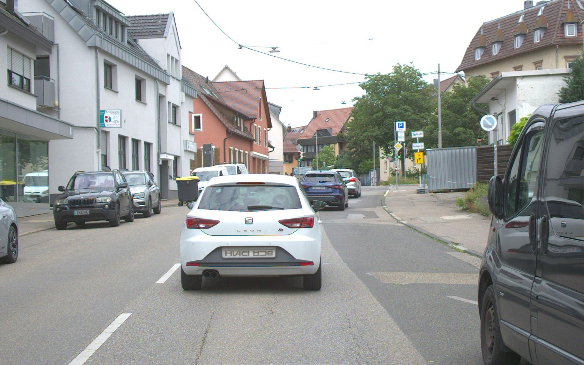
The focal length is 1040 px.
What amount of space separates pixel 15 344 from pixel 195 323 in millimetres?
1777

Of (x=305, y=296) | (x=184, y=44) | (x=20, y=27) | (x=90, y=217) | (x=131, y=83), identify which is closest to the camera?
(x=305, y=296)

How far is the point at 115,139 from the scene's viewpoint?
158ft

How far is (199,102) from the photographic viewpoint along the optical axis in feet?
217

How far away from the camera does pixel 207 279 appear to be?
12.1 metres

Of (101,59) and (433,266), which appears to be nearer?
(433,266)

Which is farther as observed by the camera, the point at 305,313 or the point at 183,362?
the point at 305,313

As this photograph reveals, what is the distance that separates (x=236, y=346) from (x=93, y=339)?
55.3 inches

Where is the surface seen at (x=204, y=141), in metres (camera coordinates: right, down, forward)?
(-6.43, -2.78, 78.51)

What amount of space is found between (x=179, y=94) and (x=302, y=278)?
49.2 metres

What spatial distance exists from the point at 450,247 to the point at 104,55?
28760mm

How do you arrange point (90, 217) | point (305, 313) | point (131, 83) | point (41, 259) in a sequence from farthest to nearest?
point (131, 83), point (90, 217), point (41, 259), point (305, 313)

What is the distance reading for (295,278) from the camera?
472 inches

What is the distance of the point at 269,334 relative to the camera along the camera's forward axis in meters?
9.57

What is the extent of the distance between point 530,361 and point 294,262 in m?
5.27

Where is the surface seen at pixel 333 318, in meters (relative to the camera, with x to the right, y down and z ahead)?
(0.44, 1.42, 10.71)

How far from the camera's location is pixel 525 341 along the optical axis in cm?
665

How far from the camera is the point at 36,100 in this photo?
38657 millimetres

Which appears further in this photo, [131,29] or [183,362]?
[131,29]

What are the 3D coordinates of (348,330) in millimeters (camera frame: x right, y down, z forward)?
(559, 1430, 9921)

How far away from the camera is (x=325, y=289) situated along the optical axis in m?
12.4

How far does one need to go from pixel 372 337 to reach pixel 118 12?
4344 centimetres

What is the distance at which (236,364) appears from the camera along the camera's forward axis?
806cm
